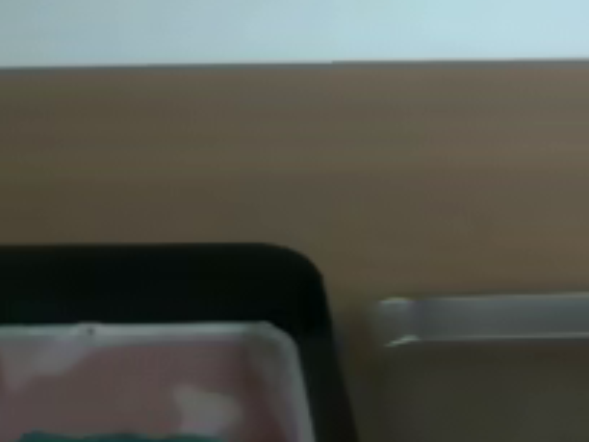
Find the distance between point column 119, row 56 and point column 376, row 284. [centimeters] 28.0 cm
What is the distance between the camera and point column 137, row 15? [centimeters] 60.3 cm
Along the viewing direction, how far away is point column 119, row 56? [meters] 0.616 m
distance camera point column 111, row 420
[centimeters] 33.4 cm
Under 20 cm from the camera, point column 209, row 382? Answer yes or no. No
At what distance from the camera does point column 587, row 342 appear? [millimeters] 398 mm
